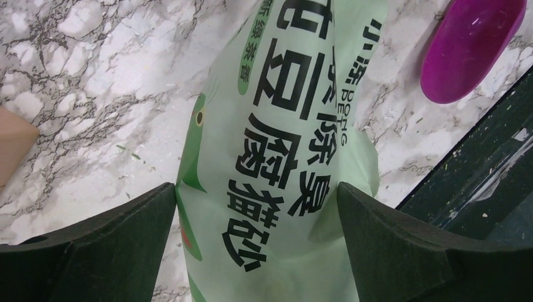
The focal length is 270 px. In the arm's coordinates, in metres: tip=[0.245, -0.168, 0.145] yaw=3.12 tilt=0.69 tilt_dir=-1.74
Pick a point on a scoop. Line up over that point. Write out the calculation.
Scoop: at (482, 22)
Spot straight below the gripper: (255, 188)
Error right in the image ≈ 0.231 m
Error up in the image ≈ 0.123 m
Image right, in the arm's axes = (cos(yaw), sin(yaw)) = (cos(3.12), sin(3.12)) = (-1.000, 0.022)
Image up, in the arm's axes = (-sin(yaw), cos(yaw)) = (-0.022, -1.000)
Move = error right × image right + error up × image up = 0.231 × (-1.000, 0.022) + 0.123 × (-0.022, -1.000) = (-0.234, -0.118) m
Goal = tip + move = (0.245, -0.168) + (-0.234, -0.118) = (0.011, -0.286) m
Length of the move = √((-0.234)² + (-0.118)²) = 0.262 m
Lined up to begin with (within 0.02 m)? 0.262 ≥ 0.02, so no
